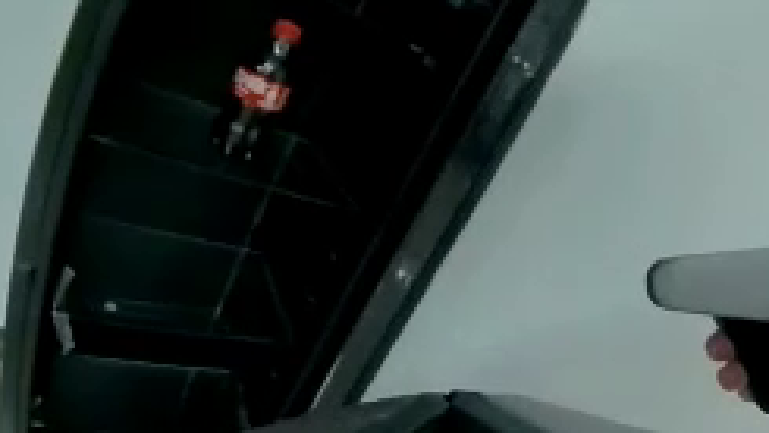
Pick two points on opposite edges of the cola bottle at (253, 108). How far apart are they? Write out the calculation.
Physical span ≈ 16.6 cm
Endpoints: (235, 159), (285, 20)
Span in the image = √((285 − 235)² + (159 − 20)²) = 148 px
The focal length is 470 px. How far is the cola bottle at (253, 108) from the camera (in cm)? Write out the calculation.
Depth = focal length × physical span / span in the image = 470 × 16.6 / 148 = 52.7 cm
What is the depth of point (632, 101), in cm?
76.8
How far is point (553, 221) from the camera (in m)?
0.821
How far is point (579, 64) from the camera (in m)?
0.827
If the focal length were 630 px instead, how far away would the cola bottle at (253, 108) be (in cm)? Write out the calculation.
Depth = focal length × physical span / span in the image = 630 × 16.6 / 148 = 70.7 cm
